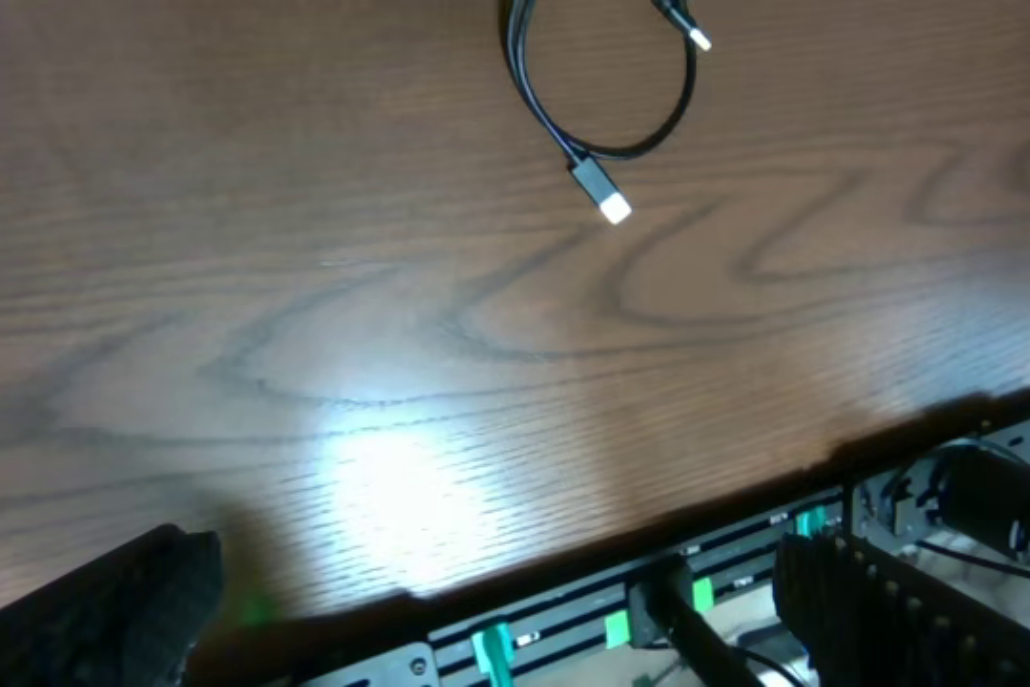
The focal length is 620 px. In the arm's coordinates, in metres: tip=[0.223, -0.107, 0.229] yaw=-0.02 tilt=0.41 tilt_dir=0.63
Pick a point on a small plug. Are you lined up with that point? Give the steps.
Small plug: at (588, 172)
Going straight down, the gripper lands at: (347, 315)
Gap right in the image ≈ 0.131 m
Gap up in the image ≈ 0.074 m
Image right, in the arm's axes = (cos(yaw), sin(yaw)) = (cos(-0.02), sin(-0.02)) = (1.000, -0.020)
Image up, in the arm's axes = (-sin(yaw), cos(yaw)) = (0.020, 1.000)
Move = gap right × image right + gap up × image up = 0.131 × (1.000, -0.020) + 0.074 × (0.020, 1.000) = (0.132, 0.071) m
New position = tip + move = (0.223, -0.107) + (0.132, 0.071) = (0.355, -0.036) m
Distance to move = √(0.132² + 0.071²) = 0.150 m
Lined up (within 0.02 m)? 0.150 ≥ 0.02, so no
